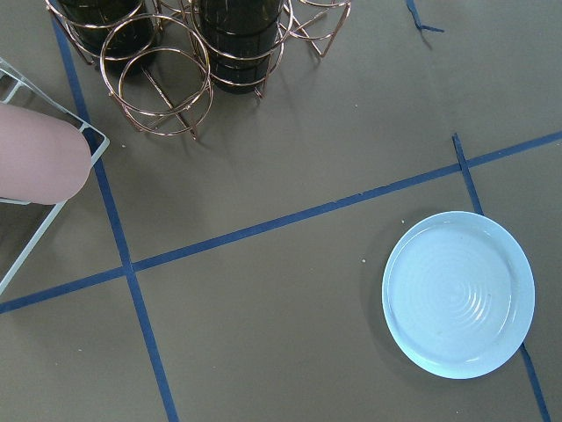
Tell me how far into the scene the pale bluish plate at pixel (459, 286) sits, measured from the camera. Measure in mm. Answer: The pale bluish plate at pixel (459, 286) sits about 469 mm away.
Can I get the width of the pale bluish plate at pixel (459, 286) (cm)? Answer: I'd say 18.1 cm.
